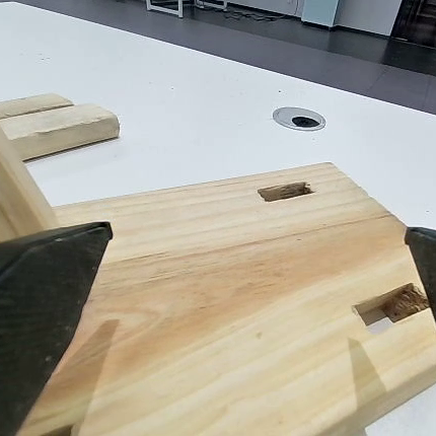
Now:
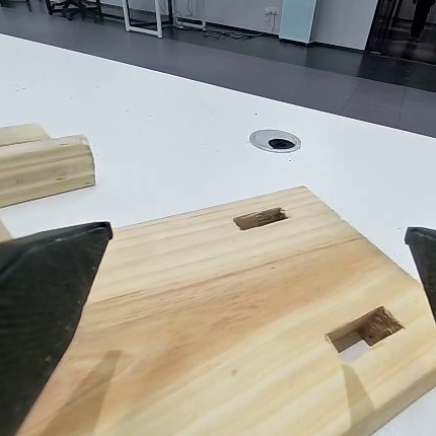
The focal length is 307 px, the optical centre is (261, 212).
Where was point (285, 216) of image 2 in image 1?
[310, 190]
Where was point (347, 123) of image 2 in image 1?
[373, 104]
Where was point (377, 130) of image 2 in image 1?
[405, 112]
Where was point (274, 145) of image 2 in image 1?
[297, 123]
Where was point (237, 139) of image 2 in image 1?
[260, 115]
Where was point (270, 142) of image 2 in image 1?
[293, 120]
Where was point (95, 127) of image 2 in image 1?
[119, 97]
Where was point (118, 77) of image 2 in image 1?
[141, 50]
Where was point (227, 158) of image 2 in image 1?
[250, 134]
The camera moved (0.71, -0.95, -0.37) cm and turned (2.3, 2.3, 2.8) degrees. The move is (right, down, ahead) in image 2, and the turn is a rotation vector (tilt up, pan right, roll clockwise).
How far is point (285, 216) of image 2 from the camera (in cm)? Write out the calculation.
Match in image 1: (310, 190)
Lens distortion: small
Without the rotation = (310, 190) rotated by (-2.3, -2.3, -2.8) degrees = (297, 200)
Shift in y = 200 - 216 = -16 px
Pixels from centre = 200 - 212 = -12 px
Depth = (focal length × move down - pixels from centre × move ahead) / shift = (307 × (-0.95) - (-12) × (-0.37)) / (-16) = (-291.65 - 4.44) / (-16) = -296.09 / (-16) = 18.5 cm
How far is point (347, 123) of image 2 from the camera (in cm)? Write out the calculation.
Match in image 1: (373, 104)
Lens distortion: small
Without the rotation = (373, 104) rotated by (-2.3, -2.3, -2.8) degrees = (353, 114)
Shift in y = 114 - 123 = -9 px, too small to triangulate
Estimated depth ≈ 40.8 cm
